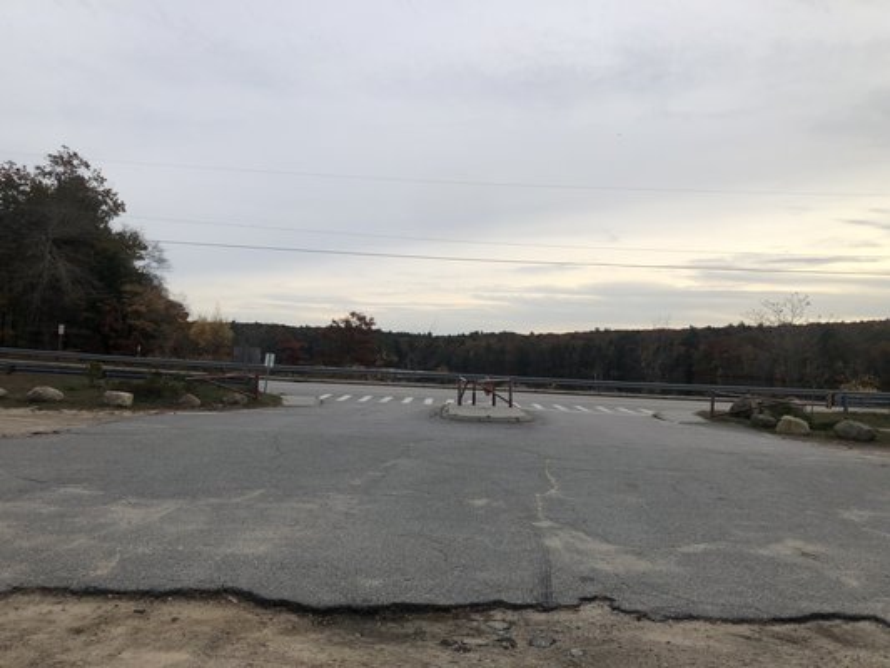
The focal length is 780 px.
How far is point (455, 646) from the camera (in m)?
4.875
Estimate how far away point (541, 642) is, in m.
4.969
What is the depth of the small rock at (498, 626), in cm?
525.0
